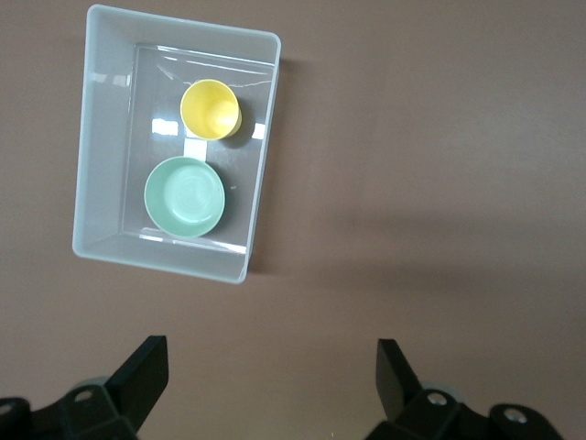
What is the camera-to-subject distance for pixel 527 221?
0.552m

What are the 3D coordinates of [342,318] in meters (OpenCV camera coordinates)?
(0.078, 0.156, 0.586)

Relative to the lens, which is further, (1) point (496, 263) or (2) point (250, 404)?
(2) point (250, 404)

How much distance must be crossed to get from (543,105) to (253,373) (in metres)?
0.625

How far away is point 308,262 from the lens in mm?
574

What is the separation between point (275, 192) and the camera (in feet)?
1.837

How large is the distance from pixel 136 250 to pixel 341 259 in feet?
1.028

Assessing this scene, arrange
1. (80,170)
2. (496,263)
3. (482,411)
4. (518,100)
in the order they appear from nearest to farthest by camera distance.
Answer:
1. (80,170)
2. (518,100)
3. (496,263)
4. (482,411)

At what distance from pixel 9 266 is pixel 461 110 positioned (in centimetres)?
77.2

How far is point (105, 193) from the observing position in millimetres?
534

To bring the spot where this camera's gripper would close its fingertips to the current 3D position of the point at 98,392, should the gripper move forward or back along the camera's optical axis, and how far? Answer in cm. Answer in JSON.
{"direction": "back", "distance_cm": 5.8}

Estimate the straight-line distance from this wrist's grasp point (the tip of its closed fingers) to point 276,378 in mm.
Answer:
486

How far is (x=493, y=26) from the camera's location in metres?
0.513

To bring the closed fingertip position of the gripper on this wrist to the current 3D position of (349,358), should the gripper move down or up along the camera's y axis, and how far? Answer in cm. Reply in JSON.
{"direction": "down", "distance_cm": 16.5}

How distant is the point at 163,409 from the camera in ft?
2.041

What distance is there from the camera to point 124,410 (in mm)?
115

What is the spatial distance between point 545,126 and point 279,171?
40.8 centimetres

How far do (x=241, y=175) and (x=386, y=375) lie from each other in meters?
0.461

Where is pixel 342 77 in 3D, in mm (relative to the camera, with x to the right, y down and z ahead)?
(71, -220, 530)

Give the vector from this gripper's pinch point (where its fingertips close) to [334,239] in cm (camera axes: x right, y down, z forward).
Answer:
(7.2, -3.7, 40.3)

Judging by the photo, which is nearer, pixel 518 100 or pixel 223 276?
pixel 223 276

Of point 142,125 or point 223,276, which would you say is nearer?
point 223,276

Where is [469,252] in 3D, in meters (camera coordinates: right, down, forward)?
(0.276, 0.045, 0.563)

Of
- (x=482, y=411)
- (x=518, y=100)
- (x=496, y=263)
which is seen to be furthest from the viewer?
(x=482, y=411)

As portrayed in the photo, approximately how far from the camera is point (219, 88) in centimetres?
47.9

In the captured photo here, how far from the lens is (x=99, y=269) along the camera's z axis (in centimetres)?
58.8

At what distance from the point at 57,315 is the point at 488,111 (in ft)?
2.540
